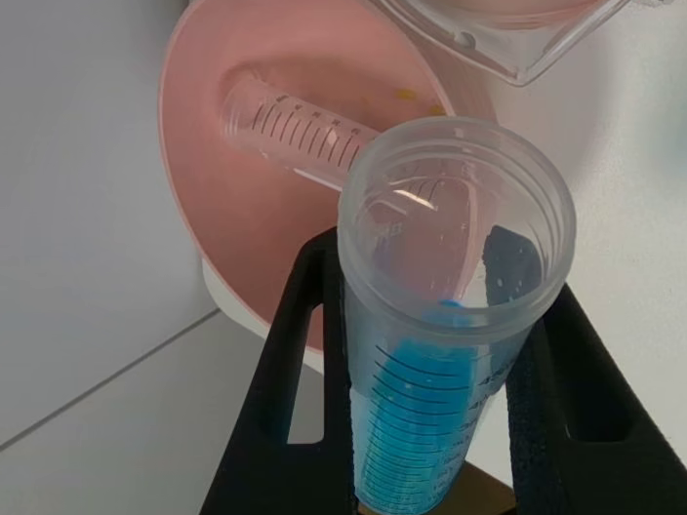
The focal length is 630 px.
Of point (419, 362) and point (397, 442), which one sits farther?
point (397, 442)

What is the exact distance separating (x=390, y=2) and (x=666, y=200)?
14.7 cm

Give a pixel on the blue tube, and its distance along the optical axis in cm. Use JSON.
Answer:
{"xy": [433, 315], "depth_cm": 8.8}

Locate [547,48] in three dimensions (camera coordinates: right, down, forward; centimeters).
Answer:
(4.4, -4.5, 13.5)

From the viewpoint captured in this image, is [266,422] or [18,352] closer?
[266,422]

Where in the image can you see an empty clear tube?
(297,131)

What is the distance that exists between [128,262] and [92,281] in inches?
0.97

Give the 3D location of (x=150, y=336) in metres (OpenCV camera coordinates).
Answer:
(-0.126, 0.052, 0.418)

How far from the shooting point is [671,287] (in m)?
0.247

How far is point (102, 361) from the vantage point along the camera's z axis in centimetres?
39.1

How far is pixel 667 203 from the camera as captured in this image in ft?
0.770

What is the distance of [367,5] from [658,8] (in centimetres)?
10.4

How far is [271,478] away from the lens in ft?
0.246

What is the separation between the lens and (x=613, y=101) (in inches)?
9.15

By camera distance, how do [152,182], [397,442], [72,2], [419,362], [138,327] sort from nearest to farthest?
[419,362], [397,442], [72,2], [152,182], [138,327]

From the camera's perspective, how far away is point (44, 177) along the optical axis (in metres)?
0.310

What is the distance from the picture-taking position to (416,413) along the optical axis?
10.8 centimetres

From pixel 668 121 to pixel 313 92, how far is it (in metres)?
0.145

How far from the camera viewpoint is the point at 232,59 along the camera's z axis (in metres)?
0.265
